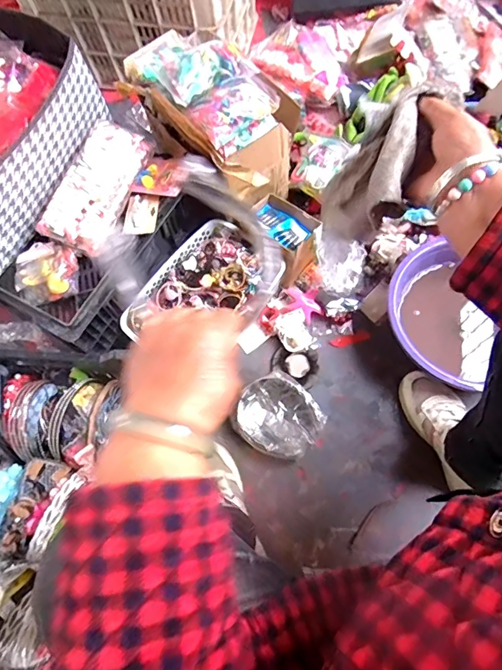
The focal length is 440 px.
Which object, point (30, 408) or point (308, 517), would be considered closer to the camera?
point (30, 408)

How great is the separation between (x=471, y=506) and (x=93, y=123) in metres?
0.823

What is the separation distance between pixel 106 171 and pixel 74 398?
0.377 m

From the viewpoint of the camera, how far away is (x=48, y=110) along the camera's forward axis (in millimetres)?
653

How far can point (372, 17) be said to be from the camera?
1164 mm

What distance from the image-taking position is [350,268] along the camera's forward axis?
86.3 centimetres

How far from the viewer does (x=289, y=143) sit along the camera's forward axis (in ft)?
2.548

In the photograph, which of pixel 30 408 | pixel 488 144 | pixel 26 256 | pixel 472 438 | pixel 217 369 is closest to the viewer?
pixel 217 369

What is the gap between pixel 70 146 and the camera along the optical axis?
747mm

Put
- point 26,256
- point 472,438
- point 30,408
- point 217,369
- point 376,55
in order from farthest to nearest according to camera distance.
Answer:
point 376,55
point 26,256
point 30,408
point 472,438
point 217,369

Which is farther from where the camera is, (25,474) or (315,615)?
(25,474)

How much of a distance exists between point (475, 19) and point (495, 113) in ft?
1.319

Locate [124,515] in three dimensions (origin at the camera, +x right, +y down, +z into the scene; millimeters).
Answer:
(-69, 98, 237)

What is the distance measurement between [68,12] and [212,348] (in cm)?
110.4

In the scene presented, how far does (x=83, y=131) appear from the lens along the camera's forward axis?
76.3cm

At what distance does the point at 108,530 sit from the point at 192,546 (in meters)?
0.047

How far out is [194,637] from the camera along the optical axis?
0.751 ft

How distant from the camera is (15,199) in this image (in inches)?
26.37

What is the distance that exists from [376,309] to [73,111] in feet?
2.144

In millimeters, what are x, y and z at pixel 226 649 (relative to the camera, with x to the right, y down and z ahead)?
(-14, 180, 250)

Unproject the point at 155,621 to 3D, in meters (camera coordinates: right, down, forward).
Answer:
(-0.049, 0.147, 0.224)

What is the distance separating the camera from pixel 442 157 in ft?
1.211

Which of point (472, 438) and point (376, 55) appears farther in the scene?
point (376, 55)
